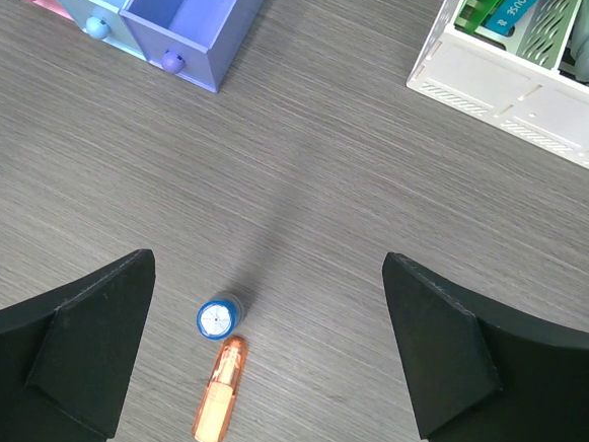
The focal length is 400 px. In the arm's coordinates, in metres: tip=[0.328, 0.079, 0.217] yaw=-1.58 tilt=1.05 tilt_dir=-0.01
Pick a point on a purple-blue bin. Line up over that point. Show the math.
Purple-blue bin: pixel (188, 17)
Going straight down, the gripper lands at: (271, 274)
Error right in the picture ≈ -0.080 m
Error up in the picture ≈ 0.240 m
Picture right, in the arm's axes = (cos(yaw), sin(yaw)) = (cos(-1.58), sin(-1.58)) = (-0.009, -1.000)
Picture up, in the arm's axes = (-sin(yaw), cos(yaw)) = (1.000, -0.009)
Move = error right × picture right + error up × picture up = -0.080 × (-0.009, -1.000) + 0.240 × (1.000, -0.009) = (0.241, 0.078) m
Target = tip + move = (0.328, 0.079) + (0.241, 0.078) = (0.569, 0.157) m
Distance to move = √(0.241² + 0.078²) = 0.253 m
Lined up already (within 0.02 m)? 0.253 ≥ 0.02, so no
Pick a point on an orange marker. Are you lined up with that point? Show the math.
Orange marker: pixel (217, 404)
Going straight down, the gripper lands at: (271, 274)
Error right in the picture ≈ -0.043 m
Error up in the picture ≈ -0.105 m
Picture right, in the arm's axes = (cos(yaw), sin(yaw)) = (cos(-1.58), sin(-1.58)) = (-0.009, -1.000)
Picture up, in the arm's axes = (-sin(yaw), cos(yaw)) = (1.000, -0.009)
Move = error right × picture right + error up × picture up = -0.043 × (-0.009, -1.000) + (-0.105) × (1.000, -0.009) = (-0.105, 0.044) m
Target = tip + move = (0.328, 0.079) + (-0.105, 0.044) = (0.223, 0.123) m
Distance to move = √((-0.105)² + 0.044²) = 0.114 m
Lined up (within 0.02 m)? 0.114 ≥ 0.02, so no
